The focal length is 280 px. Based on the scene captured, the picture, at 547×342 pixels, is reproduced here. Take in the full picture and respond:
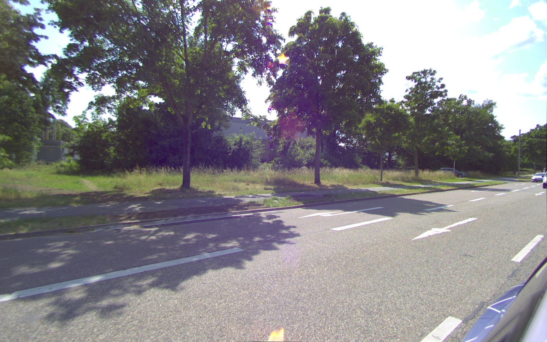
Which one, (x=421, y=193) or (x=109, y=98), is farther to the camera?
(x=421, y=193)

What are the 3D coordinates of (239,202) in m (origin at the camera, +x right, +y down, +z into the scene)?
(-1.20, 1.34, 11.26)

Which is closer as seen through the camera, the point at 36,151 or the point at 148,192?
the point at 148,192

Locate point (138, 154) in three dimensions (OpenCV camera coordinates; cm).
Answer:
(-1264, -127, 2714)

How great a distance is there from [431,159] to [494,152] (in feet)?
43.1

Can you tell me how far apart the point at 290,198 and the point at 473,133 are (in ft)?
175

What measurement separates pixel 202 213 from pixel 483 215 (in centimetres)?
961

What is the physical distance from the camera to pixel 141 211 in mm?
8972

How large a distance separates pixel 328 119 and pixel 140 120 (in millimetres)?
18144

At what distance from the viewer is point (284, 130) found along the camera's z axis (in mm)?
22637

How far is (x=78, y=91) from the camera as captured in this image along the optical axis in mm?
12308

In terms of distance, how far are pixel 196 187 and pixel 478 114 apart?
59.0m

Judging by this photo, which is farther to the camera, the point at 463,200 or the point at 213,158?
the point at 213,158

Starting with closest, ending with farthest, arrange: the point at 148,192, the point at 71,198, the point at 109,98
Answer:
the point at 71,198
the point at 148,192
the point at 109,98

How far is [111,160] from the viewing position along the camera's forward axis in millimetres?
26769

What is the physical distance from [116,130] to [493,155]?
65.3 m

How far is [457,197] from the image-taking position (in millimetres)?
16597

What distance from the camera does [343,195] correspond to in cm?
1504

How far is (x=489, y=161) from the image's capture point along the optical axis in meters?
62.8

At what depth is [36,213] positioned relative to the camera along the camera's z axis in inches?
313

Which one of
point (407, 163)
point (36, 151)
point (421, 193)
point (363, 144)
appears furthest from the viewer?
point (407, 163)

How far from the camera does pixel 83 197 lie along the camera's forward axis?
11.3 metres

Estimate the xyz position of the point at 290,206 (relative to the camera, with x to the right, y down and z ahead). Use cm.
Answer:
(79, 143, 1100)
